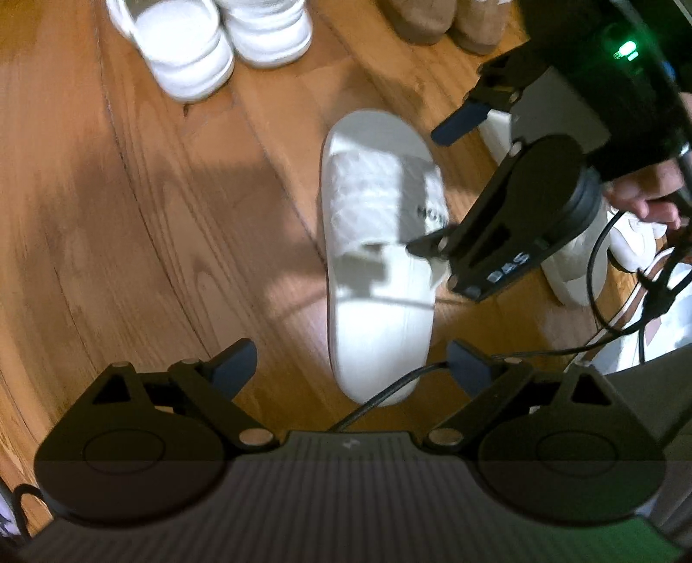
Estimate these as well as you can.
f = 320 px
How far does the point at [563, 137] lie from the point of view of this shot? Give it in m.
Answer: 0.097m
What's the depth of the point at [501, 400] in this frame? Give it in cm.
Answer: 7.1cm
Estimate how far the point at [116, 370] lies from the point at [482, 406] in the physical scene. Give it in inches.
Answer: 4.1in
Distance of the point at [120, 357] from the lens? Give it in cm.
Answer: 26.2cm
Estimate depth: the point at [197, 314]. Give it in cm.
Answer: 27.8cm
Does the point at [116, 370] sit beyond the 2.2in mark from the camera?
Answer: yes
